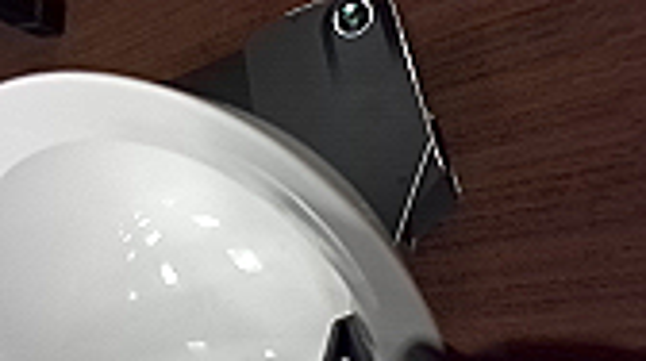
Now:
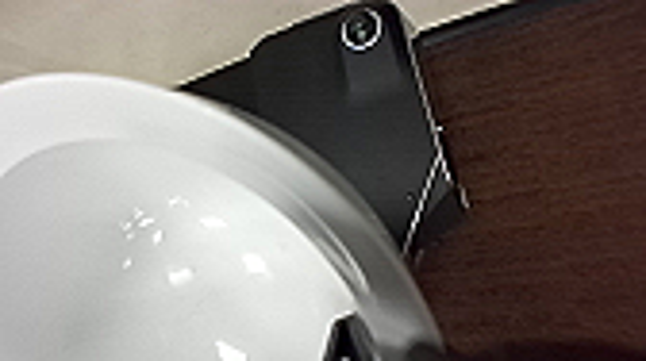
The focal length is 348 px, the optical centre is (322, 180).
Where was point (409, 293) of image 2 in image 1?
on the gripper
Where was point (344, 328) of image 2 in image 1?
on the gripper
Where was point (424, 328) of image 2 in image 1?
on the gripper
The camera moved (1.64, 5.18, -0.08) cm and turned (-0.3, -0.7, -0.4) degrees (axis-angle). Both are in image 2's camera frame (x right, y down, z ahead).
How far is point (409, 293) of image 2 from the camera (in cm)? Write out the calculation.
Match in image 1: it moves with the camera, so can't triangulate
Depth ≈ 11.7 cm
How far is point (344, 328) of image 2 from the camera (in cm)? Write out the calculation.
Match in image 1: it moves with the camera, so can't triangulate
Depth ≈ 11.6 cm
